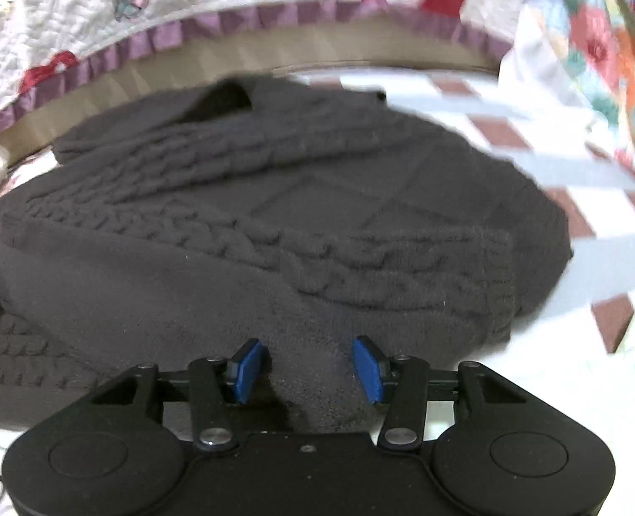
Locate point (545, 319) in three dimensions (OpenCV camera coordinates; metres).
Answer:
(0.150, 0.038, 0.161)

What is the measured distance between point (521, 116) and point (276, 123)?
340 millimetres

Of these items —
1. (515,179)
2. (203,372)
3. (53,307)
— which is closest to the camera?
(203,372)

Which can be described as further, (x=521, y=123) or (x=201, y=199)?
(x=521, y=123)

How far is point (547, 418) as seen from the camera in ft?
0.16

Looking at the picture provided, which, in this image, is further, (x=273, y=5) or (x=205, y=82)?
(x=205, y=82)

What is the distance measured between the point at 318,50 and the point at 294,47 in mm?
37

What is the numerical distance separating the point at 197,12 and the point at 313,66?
0.672 feet

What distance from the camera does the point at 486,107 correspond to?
34.1 centimetres

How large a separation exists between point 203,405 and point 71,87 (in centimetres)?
59.1

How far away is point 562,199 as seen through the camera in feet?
0.76

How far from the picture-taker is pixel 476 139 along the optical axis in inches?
11.35

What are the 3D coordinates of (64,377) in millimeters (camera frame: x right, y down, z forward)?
(-143, 66, 123)

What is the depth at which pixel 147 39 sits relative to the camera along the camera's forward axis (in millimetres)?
336

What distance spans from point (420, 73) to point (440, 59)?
6.1 centimetres

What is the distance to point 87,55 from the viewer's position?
317 millimetres

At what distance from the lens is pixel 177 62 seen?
385 millimetres

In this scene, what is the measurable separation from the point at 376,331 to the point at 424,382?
0.206 feet

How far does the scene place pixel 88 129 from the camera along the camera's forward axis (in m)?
0.36

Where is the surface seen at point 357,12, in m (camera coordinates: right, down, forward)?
(0.063, -0.358, 0.347)

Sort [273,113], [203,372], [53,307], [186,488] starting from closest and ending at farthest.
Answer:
[186,488], [203,372], [53,307], [273,113]

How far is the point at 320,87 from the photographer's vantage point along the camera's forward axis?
28.8 cm

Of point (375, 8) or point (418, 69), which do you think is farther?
point (418, 69)
